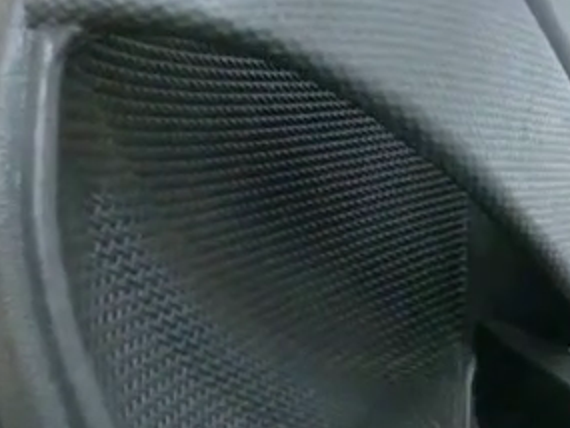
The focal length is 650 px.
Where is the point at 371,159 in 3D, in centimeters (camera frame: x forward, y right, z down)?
(9.9, 1.3, -0.8)

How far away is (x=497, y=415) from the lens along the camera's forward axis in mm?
96

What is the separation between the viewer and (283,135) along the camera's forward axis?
8.9cm

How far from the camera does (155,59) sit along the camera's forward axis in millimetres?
71

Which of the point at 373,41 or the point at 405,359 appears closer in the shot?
the point at 373,41

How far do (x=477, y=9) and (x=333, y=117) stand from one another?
24 millimetres

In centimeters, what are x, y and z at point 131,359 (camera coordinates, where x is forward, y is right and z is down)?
(6.9, -1.7, 1.6)

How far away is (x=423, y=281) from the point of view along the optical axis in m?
0.108

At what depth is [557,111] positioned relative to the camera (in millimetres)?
90

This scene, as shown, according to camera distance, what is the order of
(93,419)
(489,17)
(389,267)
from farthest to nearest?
(389,267) > (489,17) > (93,419)

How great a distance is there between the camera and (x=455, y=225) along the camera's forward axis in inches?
4.35

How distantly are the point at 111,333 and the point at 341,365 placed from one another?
1.60 inches

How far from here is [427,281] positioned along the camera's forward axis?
10.9 cm

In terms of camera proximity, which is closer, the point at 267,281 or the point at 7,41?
the point at 7,41

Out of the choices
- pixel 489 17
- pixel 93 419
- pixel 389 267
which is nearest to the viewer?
pixel 93 419

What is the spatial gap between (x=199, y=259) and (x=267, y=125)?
0.021m

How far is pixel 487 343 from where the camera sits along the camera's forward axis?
0.326 feet

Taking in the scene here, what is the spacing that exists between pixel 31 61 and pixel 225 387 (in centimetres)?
4.5

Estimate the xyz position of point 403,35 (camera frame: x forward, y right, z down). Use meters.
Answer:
(0.072, 0.013, -0.019)

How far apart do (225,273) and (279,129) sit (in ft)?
0.069

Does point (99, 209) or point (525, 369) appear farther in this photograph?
point (525, 369)

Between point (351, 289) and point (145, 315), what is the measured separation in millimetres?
38

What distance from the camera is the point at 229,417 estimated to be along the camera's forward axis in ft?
0.263
